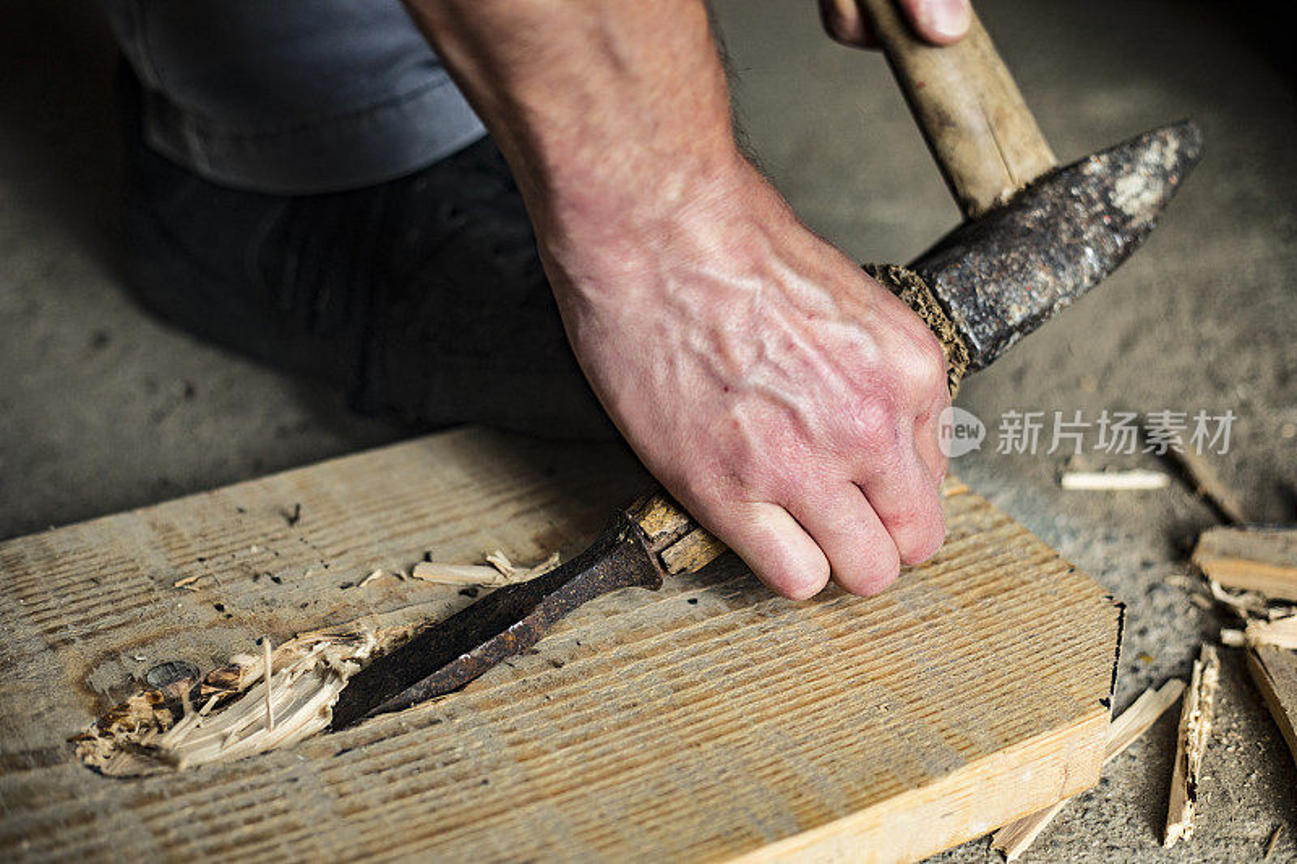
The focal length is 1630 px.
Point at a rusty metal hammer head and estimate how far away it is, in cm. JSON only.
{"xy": [1046, 245], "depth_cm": 51.7}
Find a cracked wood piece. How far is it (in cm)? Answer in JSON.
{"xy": [1192, 746], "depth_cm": 51.4}
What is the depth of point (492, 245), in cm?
65.6
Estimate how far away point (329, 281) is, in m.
0.701
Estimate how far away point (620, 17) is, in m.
0.439
